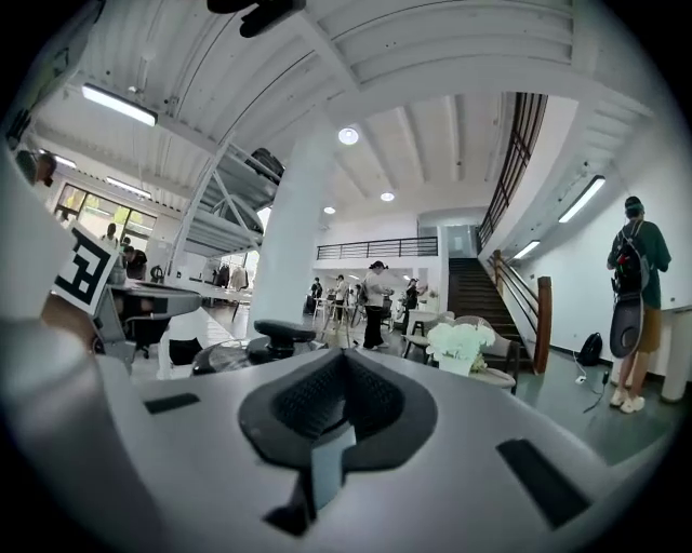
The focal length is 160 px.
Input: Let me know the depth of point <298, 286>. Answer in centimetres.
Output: Around 95.9 cm.
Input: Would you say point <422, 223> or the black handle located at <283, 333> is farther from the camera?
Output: That's point <422, 223>.
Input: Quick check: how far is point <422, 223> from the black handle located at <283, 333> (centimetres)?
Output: Looks like 700.9 cm.
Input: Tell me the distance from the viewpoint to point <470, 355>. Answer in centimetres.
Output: Point <470, 355> sits about 24.8 cm away.
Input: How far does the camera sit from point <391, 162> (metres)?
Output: Its depth is about 5.301 m.
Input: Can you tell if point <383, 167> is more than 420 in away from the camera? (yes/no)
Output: no
